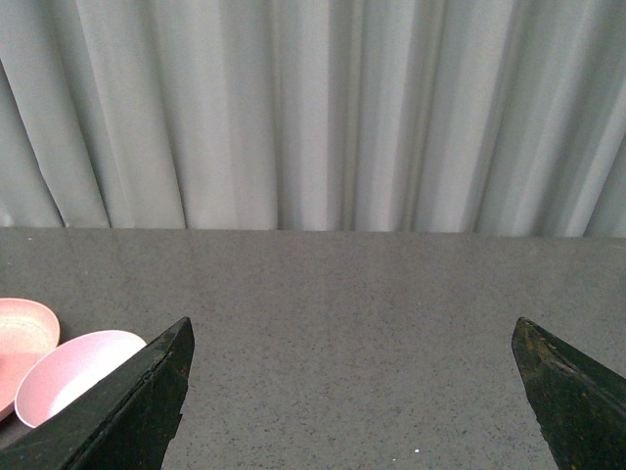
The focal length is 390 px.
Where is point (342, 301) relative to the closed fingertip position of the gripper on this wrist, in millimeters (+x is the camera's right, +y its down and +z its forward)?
(34, 65, 458)

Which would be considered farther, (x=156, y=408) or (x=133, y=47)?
(x=133, y=47)

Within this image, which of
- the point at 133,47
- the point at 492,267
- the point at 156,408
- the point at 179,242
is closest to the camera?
the point at 156,408

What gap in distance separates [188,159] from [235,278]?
241 millimetres

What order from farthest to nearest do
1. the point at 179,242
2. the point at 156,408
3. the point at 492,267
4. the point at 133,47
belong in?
1. the point at 179,242
2. the point at 492,267
3. the point at 133,47
4. the point at 156,408

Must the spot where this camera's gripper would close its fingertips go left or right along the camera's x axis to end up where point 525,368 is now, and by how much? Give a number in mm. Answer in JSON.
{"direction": "right", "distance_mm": 44}

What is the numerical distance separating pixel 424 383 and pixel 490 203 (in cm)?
45.2

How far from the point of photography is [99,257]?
65.6 cm

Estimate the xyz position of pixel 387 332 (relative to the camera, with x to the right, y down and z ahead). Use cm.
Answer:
(9.6, 12.0, 50.4)

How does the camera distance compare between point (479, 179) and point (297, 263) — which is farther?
point (479, 179)

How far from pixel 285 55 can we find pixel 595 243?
64.2cm

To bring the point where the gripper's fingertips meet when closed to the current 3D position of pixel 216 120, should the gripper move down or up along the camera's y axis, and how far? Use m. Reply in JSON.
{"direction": "up", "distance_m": 0.216}

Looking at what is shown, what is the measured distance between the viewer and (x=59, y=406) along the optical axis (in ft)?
1.322

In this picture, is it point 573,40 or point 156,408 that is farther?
point 573,40

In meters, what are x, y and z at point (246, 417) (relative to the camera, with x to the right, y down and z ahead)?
(-0.068, 0.183, 0.398)

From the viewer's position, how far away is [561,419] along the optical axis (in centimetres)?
8.2

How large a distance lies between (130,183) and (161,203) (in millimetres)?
62

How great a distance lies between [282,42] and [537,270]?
547 millimetres

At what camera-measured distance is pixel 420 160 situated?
715 mm

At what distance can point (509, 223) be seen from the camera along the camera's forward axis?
0.748 meters

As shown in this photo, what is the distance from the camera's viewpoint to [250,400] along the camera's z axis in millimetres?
415

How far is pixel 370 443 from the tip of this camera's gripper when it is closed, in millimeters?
328

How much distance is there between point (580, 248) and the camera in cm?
69.3

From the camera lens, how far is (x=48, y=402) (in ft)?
1.303

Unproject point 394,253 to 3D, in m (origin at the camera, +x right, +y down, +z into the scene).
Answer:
(0.141, 0.023, 0.676)

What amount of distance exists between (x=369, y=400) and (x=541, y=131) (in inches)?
20.89

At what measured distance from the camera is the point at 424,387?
0.431 m
